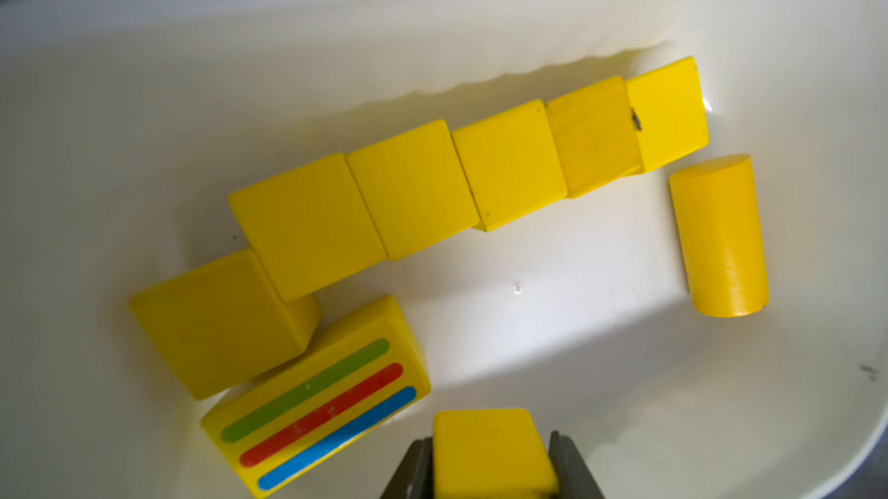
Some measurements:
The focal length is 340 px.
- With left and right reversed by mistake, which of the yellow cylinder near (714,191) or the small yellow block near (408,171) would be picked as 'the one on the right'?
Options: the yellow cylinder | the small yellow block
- the small yellow block
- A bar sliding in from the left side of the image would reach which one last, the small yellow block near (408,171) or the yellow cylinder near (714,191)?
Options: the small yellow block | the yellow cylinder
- the yellow cylinder
